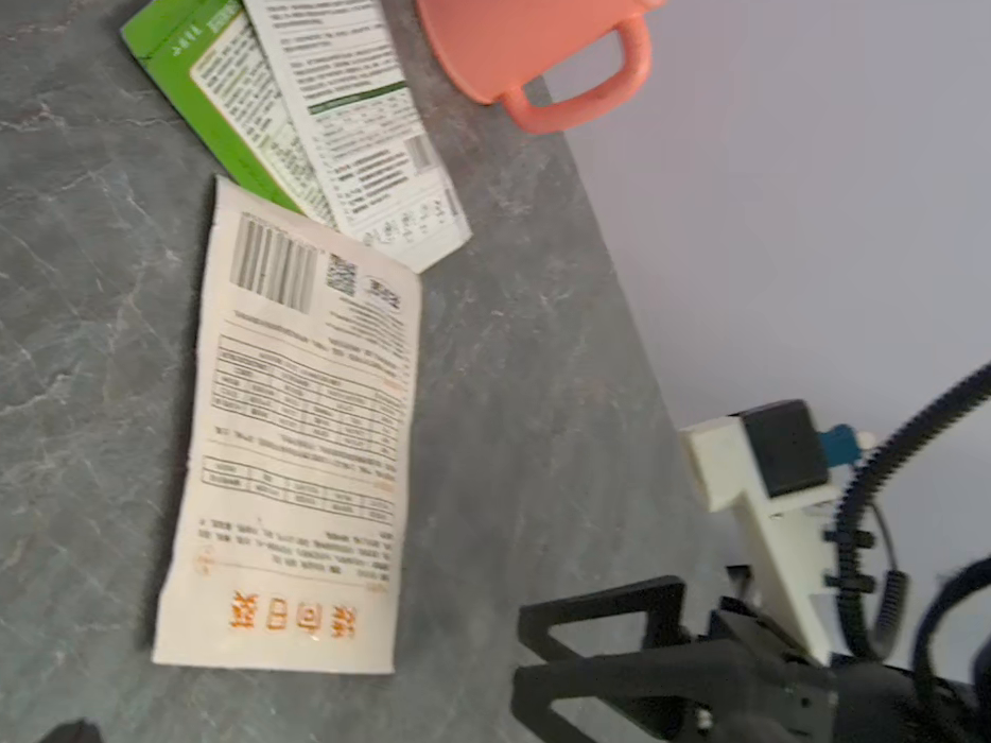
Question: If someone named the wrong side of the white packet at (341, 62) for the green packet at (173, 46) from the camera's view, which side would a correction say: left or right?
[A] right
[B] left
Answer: B

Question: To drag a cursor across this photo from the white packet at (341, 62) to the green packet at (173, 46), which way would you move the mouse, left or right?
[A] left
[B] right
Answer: A

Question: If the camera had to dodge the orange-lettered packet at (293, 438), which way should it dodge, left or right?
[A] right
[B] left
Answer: A

